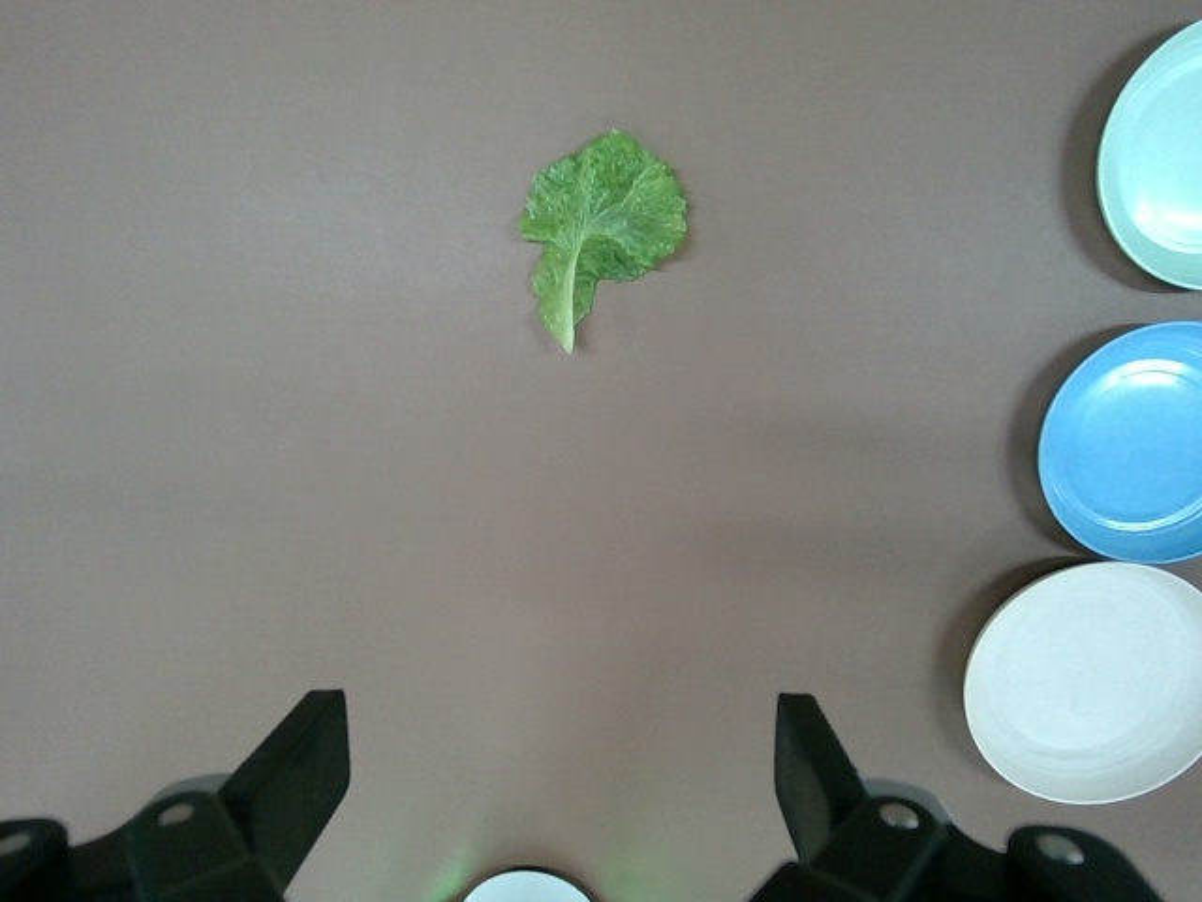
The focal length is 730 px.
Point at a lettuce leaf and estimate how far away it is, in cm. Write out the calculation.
Pixel: (603, 215)
Opposite edges: (532, 284), (658, 160)
Span in pixels = √((658 − 532)² + (284 − 160)²) = 177 px
Physical span ≈ 13.8 cm
Distance = focal length × physical span / span in pixels = 730 × 13.8 / 177 = 56.9 cm
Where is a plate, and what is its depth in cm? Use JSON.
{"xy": [1082, 681], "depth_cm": 63.9}
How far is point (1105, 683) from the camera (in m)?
0.638
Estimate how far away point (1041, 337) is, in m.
0.591
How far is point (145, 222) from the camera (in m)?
0.598
